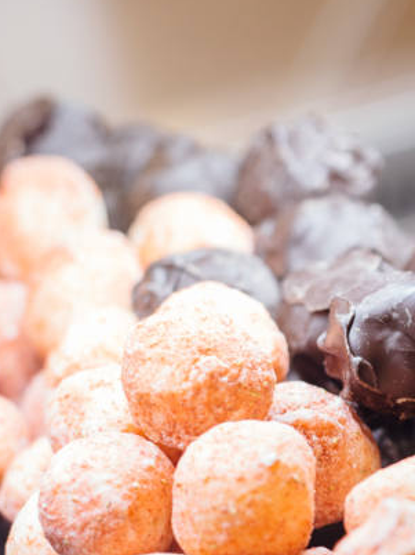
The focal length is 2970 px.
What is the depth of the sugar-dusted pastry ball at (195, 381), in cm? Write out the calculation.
Opposite edges: (126, 400), (280, 330)
True span ≈ 2.9 cm
Span in the image = √((280 − 126)² + (400 − 330)²) = 169 px
Distance from the camera = focal length × true span ÷ span in the image = 2970 × 2.9 ÷ 169 = 51.0 cm
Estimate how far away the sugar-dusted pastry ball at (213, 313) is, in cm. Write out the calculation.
Opposite edges: (166, 298), (289, 369)
True span ≈ 2.5 cm
Span in the image = √((289 − 166)² + (369 − 298)²) = 142 px
Distance from the camera = focal length × true span ÷ span in the image = 2970 × 2.5 ÷ 142 = 52.3 cm
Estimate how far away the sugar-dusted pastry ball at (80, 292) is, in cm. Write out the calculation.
Opposite edges: (25, 329), (138, 258)
True span ≈ 2.5 cm
Span in the image = √((138 − 25)² + (329 − 258)²) = 133 px
Distance from the camera = focal length × true span ÷ span in the image = 2970 × 2.5 ÷ 133 = 55.8 cm
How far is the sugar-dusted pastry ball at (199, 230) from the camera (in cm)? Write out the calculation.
Opposite edges: (130, 244), (249, 226)
True span ≈ 2.3 cm
Span in the image = √((249 − 130)² + (244 − 226)²) = 120 px
Distance from the camera = focal length × true span ÷ span in the image = 2970 × 2.3 ÷ 120 = 56.9 cm
